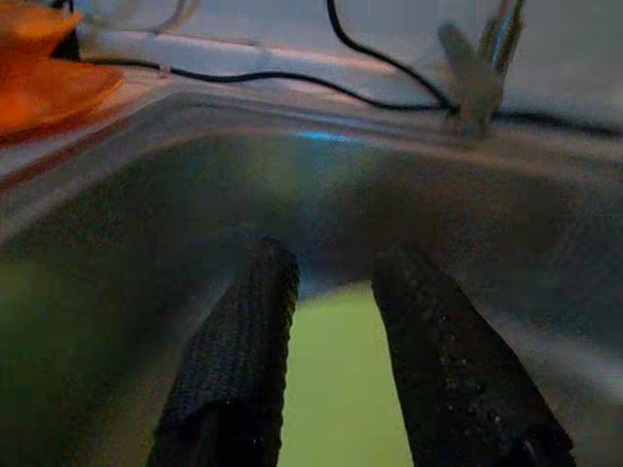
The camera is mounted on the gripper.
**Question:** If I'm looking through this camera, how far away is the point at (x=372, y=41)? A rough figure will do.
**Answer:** In this image, the depth of the point at (x=372, y=41) is roughly 0.35 meters.

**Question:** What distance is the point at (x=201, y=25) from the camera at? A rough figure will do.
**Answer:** In camera coordinates, the point at (x=201, y=25) has a depth of 0.38 meters.

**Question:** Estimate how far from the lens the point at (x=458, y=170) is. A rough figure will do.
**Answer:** The estimated depth of the point at (x=458, y=170) from the camera is 0.30 meters.

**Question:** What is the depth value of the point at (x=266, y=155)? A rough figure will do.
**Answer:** From the look of it, the point at (x=266, y=155) is 0.31 meters from the camera.

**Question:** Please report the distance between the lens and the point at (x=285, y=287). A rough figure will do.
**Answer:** The depth of the point at (x=285, y=287) is 0.08 meters.

